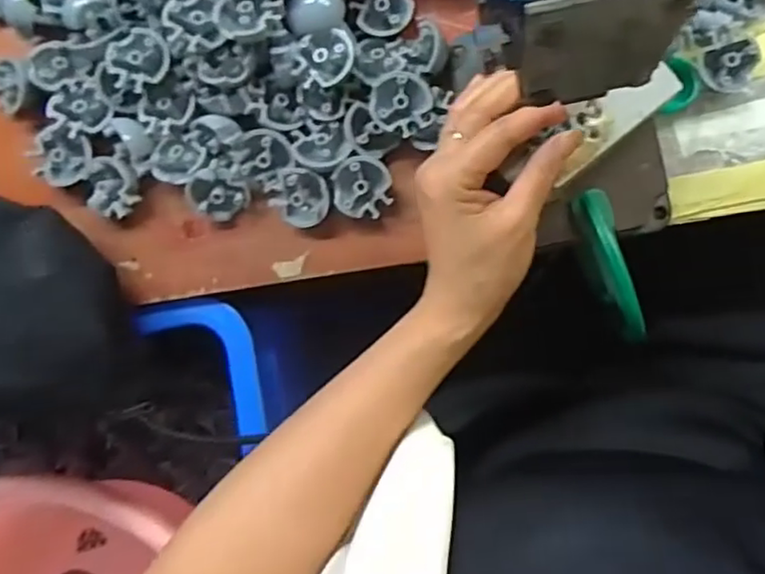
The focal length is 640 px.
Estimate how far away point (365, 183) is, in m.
0.38
